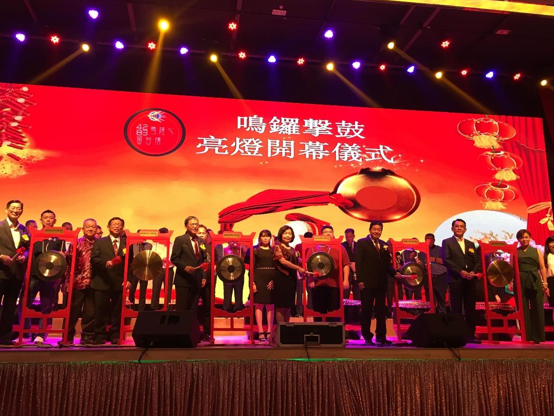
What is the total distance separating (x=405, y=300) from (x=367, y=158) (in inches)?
87.6

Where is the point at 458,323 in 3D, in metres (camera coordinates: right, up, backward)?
(1.46, -0.93, -3.87)

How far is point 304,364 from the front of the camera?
11.0 ft

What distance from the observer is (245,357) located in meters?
3.38

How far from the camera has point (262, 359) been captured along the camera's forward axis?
3369 mm

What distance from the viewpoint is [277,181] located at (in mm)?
6965

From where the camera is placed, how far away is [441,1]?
112 inches

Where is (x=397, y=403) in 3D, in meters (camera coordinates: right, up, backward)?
(0.83, -1.35, -3.34)

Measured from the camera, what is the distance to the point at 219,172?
6853 millimetres

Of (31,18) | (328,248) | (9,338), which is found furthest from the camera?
(31,18)

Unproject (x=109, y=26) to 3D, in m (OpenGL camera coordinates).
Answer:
(-2.46, 2.66, -6.90)

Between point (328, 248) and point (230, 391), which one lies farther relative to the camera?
point (328, 248)

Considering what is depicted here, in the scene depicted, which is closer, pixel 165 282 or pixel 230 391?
pixel 230 391

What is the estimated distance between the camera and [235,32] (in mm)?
7132

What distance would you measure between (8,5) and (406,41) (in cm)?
580

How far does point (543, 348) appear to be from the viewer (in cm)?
376

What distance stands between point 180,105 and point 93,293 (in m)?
3.40

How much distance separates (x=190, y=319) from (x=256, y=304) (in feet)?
5.13

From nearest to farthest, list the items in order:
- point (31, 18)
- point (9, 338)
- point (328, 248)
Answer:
1. point (9, 338)
2. point (328, 248)
3. point (31, 18)

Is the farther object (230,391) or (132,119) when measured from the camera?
(132,119)

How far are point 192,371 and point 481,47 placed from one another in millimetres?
6774

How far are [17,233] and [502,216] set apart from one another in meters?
6.47

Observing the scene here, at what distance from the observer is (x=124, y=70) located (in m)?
7.04
